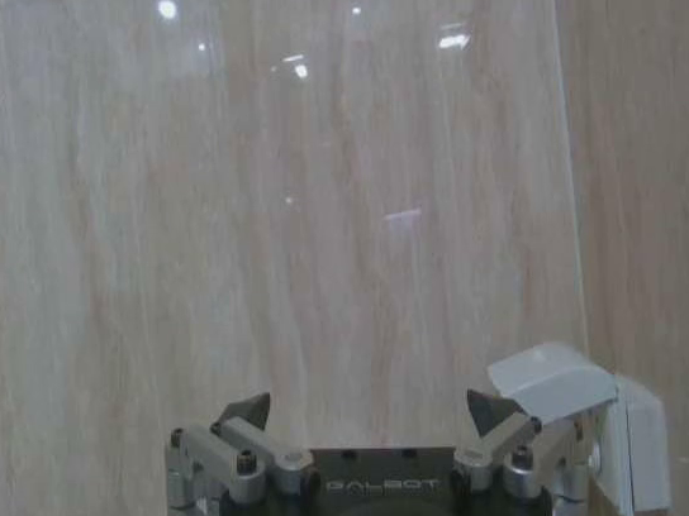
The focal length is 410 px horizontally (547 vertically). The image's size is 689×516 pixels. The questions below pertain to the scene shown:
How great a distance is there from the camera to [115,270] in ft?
1.673

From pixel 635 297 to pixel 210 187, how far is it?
449 millimetres

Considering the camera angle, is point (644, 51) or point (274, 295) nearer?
point (644, 51)

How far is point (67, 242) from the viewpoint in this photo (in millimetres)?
518

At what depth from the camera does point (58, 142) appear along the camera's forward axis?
20.55 inches

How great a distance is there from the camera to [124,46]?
51.3 cm

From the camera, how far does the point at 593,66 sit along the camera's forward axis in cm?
39.3

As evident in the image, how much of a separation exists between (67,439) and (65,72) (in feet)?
1.126

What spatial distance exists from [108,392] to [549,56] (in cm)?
59.6

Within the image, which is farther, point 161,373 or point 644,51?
point 161,373

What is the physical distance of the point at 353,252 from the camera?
47.3cm

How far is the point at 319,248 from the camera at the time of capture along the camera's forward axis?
18.82 inches

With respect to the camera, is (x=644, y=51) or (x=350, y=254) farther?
(x=350, y=254)

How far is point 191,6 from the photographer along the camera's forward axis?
1.650ft

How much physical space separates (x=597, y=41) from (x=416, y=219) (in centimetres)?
21.4

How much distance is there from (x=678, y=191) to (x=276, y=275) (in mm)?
380

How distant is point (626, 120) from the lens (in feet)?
1.158

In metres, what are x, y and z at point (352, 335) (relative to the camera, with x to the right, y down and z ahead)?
(0.010, 0.067, 0.471)

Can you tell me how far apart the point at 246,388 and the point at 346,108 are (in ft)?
0.896

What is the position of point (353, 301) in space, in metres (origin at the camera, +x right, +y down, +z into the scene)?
(0.012, 0.037, 0.472)

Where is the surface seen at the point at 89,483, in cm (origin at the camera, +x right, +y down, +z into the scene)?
(-31.8, 21.2, 51.1)
